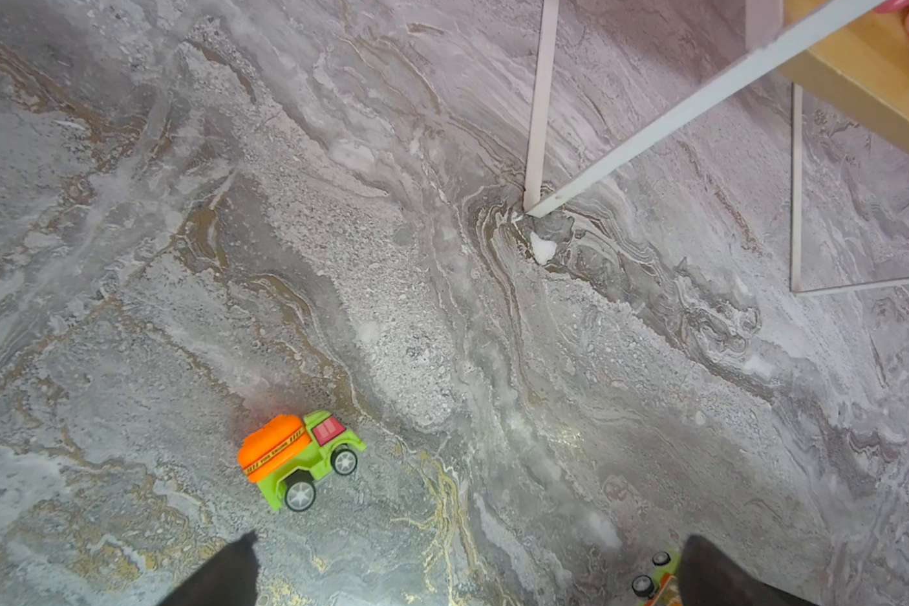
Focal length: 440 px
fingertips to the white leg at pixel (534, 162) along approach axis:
0.242 meters
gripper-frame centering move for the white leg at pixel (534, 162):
0.045 meters to the right, 0.041 meters up
